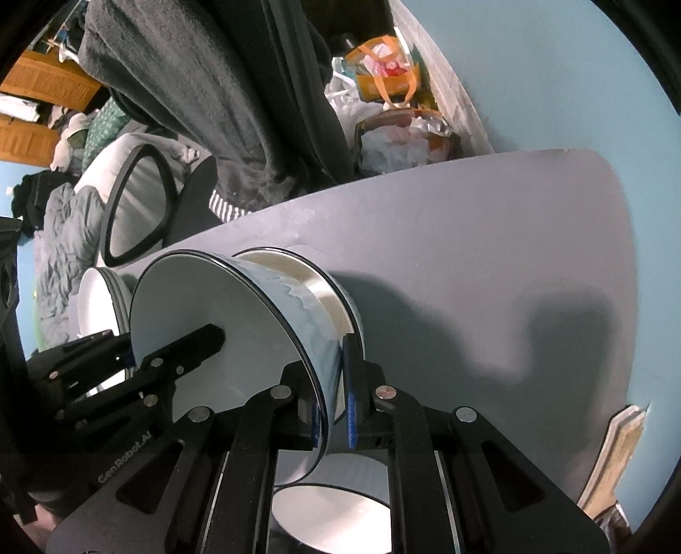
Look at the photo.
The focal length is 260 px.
Q1. Give the pixel coordinates of the grey table.
A1. (469, 256)

Q2. Tell me which of pixel (346, 170) and pixel (233, 147) is more distant from the lens.
A2. Pixel (233, 147).

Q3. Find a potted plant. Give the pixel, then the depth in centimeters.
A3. I can't spot any potted plant.

